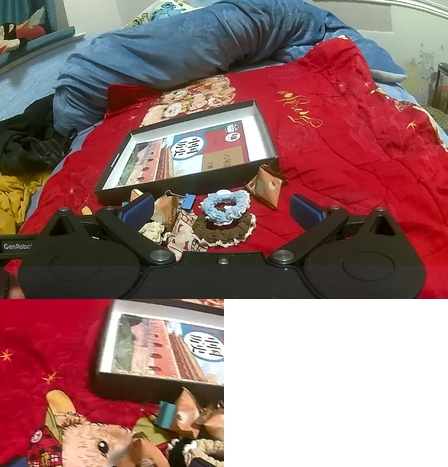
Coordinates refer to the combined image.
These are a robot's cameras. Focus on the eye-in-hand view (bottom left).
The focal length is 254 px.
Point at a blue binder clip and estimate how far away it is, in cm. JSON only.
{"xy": [163, 413], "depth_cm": 26.6}
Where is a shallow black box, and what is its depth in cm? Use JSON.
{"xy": [202, 393], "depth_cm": 28.2}
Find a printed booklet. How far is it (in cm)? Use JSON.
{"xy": [192, 351], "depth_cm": 37.5}
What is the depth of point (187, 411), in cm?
26.3
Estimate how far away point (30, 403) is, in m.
0.287
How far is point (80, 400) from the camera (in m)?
0.295
